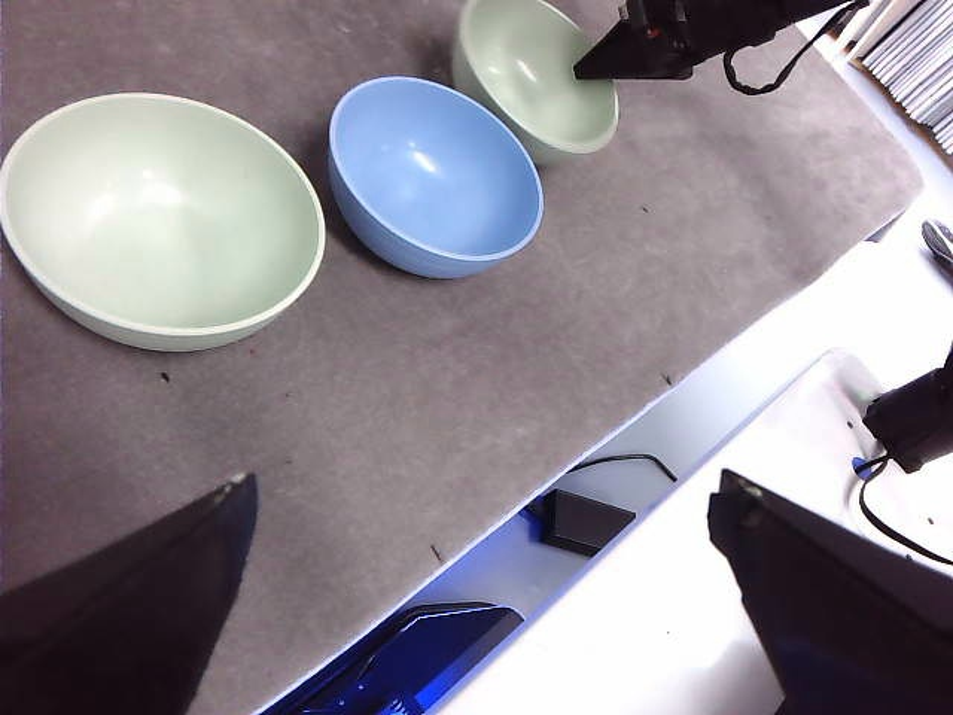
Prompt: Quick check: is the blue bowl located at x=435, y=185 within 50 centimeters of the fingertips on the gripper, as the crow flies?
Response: Yes.

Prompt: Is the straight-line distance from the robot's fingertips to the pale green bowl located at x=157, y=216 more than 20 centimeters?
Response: Yes.

